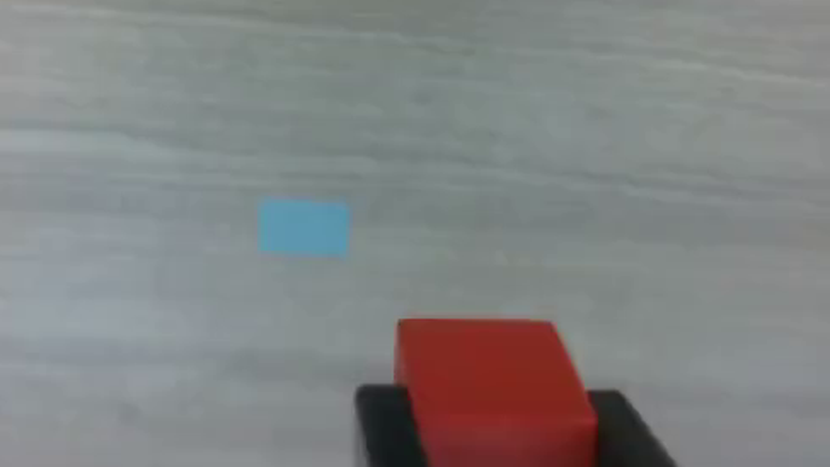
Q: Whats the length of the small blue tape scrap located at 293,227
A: Roughly 1.1 in.
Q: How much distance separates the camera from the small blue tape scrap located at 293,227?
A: Roughly 12.5 in.
